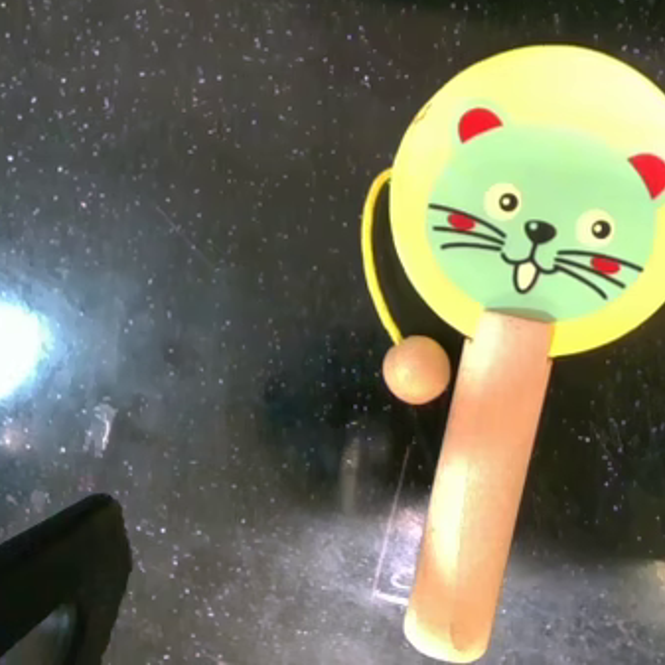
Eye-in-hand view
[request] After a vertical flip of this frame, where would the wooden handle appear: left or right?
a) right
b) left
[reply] a
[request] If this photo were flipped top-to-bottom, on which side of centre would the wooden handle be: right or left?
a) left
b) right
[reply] b
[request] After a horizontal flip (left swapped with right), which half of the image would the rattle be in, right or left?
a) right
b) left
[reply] b
